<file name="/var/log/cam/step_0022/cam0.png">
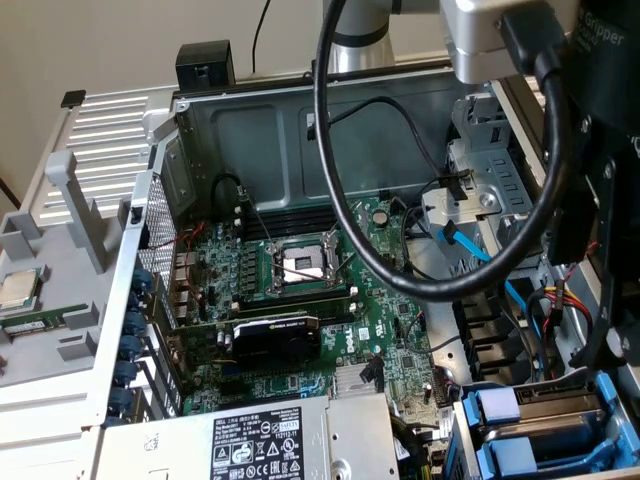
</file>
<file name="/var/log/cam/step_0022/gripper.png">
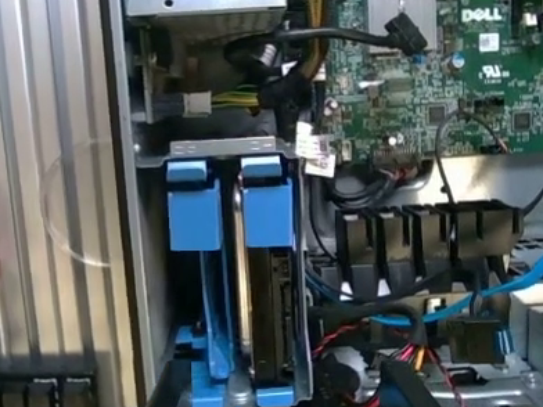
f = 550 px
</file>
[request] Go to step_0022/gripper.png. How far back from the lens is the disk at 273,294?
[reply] 247 millimeters
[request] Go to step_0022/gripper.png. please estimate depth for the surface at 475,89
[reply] 369 millimeters
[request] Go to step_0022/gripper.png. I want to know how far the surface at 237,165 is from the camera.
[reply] 238 millimeters
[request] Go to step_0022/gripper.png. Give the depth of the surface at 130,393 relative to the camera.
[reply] 420 millimeters
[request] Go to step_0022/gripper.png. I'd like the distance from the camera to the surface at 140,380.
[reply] 234 millimeters
